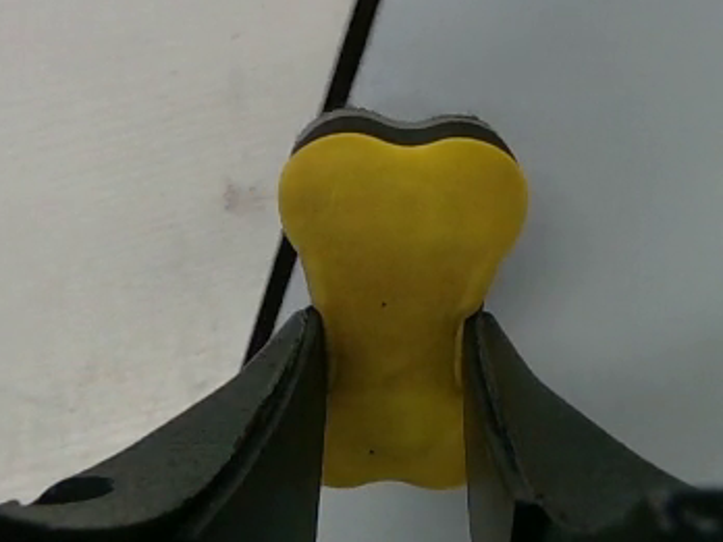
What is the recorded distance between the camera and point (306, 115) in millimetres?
305

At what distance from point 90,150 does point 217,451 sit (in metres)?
0.240

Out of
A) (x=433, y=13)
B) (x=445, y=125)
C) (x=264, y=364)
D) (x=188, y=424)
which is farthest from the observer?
(x=433, y=13)

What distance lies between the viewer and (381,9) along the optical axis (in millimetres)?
186

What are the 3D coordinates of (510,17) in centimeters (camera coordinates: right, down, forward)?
(3.3, -5.7, 17.8)

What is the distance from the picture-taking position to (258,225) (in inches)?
11.63

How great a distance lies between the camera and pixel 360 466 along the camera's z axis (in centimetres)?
15.7

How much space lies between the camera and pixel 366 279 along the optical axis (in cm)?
14.0

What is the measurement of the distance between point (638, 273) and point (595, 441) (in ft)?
0.377

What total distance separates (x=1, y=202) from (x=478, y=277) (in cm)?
22.0

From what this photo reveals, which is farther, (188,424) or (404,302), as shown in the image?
(404,302)

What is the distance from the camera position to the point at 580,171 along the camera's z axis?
187 millimetres

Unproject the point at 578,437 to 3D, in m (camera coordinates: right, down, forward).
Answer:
(0.024, 0.018, 0.088)

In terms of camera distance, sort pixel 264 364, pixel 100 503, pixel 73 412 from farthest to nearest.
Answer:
pixel 73 412
pixel 264 364
pixel 100 503

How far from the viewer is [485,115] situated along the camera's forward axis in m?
0.188

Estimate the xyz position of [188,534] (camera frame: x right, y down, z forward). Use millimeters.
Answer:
(-13, 19, 62)

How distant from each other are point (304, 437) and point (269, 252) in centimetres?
18.6

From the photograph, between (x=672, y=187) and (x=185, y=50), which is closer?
(x=672, y=187)

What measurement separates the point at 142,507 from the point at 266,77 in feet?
0.848

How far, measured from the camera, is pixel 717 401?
7.87 inches

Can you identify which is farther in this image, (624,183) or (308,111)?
(308,111)

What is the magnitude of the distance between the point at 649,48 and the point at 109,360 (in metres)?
0.202

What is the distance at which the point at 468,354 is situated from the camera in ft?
0.414
